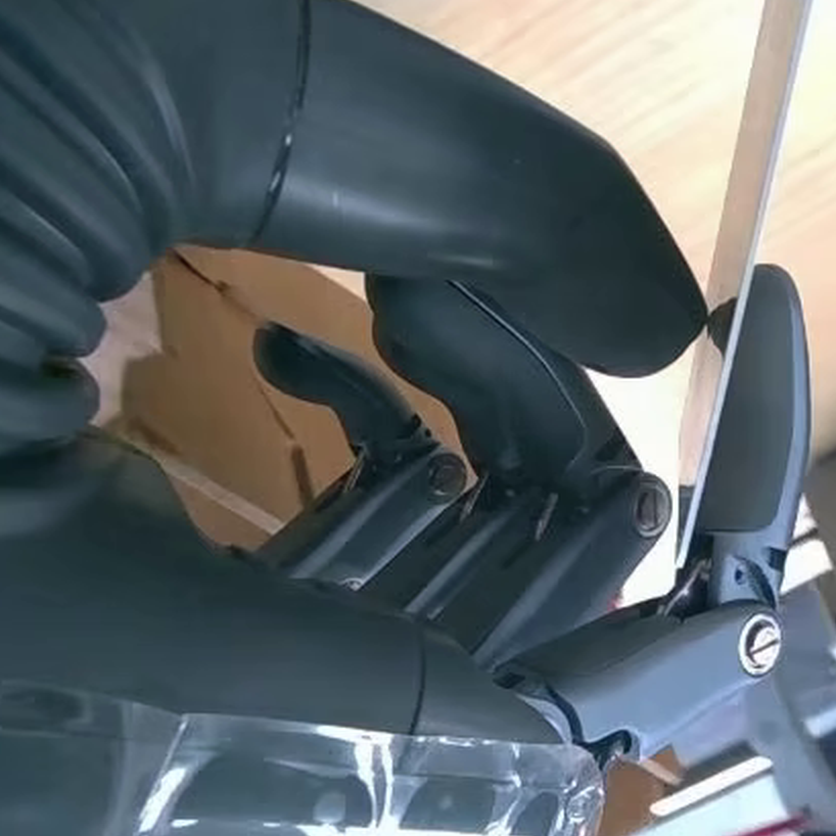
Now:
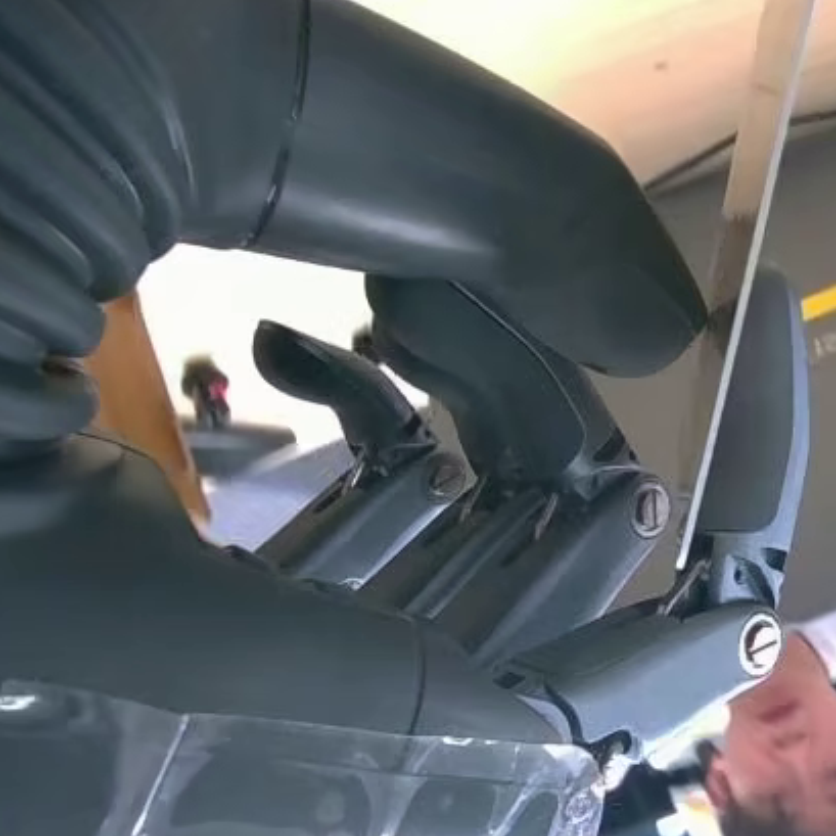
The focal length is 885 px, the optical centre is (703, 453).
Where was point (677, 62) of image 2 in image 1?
out of view
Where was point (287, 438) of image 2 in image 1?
hidden
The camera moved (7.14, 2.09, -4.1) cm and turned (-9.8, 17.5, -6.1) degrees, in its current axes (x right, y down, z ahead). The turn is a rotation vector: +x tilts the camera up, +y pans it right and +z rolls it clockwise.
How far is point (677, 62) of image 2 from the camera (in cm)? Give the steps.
In image 1: out of view, so can't triangulate
Depth by eye ≈ 37.1 cm
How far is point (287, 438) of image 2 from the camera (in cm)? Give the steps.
In image 1: hidden, so can't triangulate
Depth by eye ≈ 63.8 cm
